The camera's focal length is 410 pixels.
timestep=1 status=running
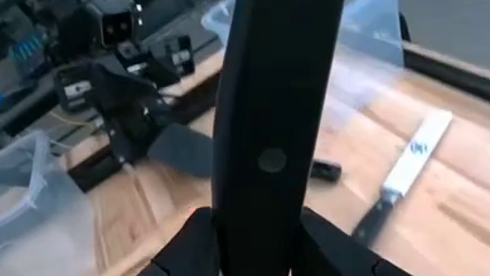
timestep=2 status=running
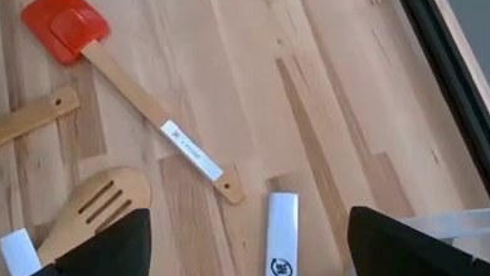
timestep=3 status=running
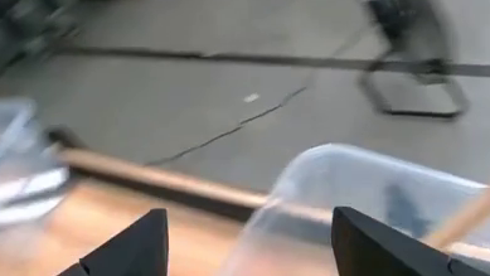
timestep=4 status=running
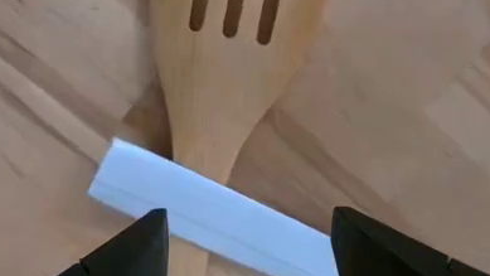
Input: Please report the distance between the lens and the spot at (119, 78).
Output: Looks like 15.3 cm.
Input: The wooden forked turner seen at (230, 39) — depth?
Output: It's roughly 14.3 cm from the lens.
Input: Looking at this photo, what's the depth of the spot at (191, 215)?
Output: It's 15.4 cm away.
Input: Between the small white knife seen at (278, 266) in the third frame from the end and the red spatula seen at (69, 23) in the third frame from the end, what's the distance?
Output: Looks like 31.8 cm.
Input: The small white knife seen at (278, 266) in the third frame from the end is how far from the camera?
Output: Roughly 34.6 cm from the viewpoint.
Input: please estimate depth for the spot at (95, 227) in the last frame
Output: Around 16.5 cm.
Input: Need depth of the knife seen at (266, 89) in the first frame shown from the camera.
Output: I'd estimate 8.0 cm.
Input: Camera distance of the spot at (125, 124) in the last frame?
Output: 15.7 cm.
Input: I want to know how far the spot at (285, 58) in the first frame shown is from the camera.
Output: Its depth is about 7.7 cm.
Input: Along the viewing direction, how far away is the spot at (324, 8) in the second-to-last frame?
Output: About 231.6 cm from the camera.
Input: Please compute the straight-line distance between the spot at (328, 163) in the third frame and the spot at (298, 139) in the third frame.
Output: Best guess: 136.8 cm.
